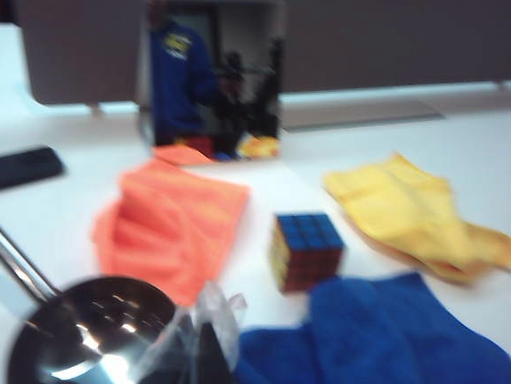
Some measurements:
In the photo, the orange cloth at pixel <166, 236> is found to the left of the gripper.
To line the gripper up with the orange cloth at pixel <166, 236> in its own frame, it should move 65 millimetres left and 189 millimetres down.
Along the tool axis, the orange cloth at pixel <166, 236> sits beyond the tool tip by 276 millimetres.
